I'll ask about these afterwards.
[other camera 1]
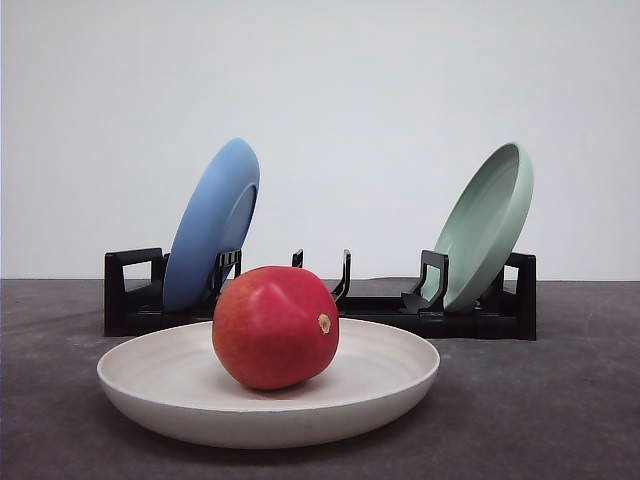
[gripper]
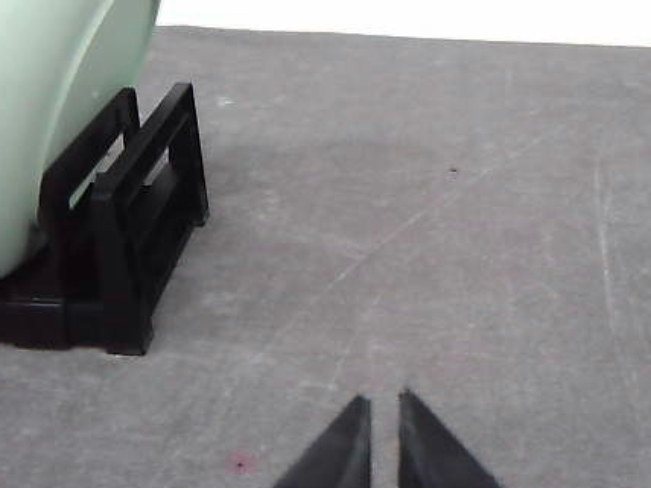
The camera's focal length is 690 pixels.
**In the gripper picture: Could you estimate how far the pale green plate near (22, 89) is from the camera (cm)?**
22.7

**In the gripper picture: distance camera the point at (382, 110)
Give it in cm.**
53.1

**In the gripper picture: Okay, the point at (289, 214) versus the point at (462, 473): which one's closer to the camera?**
point at (462, 473)

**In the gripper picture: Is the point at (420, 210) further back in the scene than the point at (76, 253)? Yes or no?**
yes

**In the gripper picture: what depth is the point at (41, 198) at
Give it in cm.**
26.7

